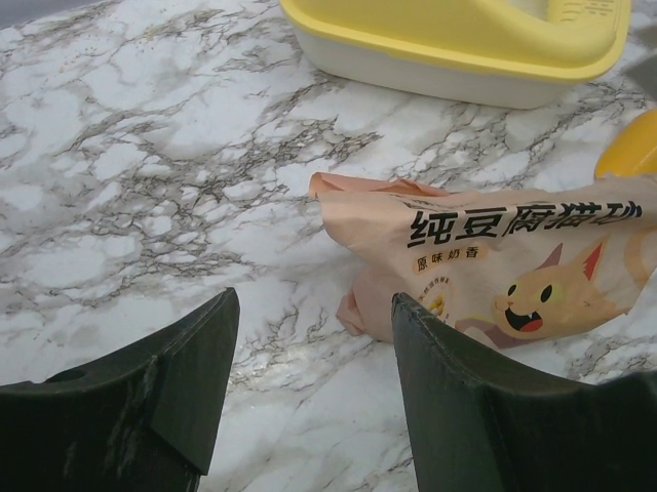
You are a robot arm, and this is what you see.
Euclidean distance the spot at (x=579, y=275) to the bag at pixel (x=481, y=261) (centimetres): 7.7
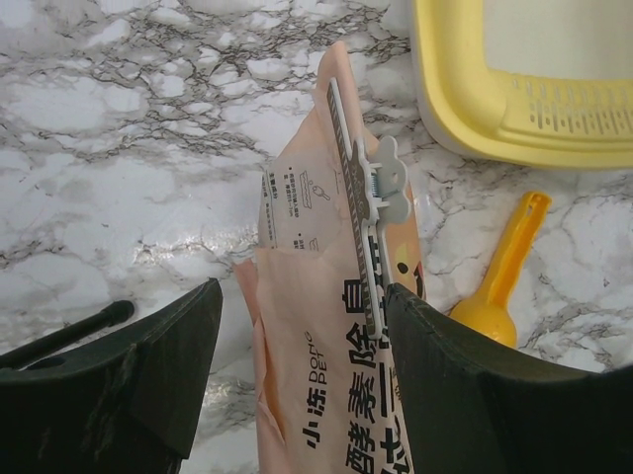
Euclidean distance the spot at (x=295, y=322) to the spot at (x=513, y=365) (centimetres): 17.9
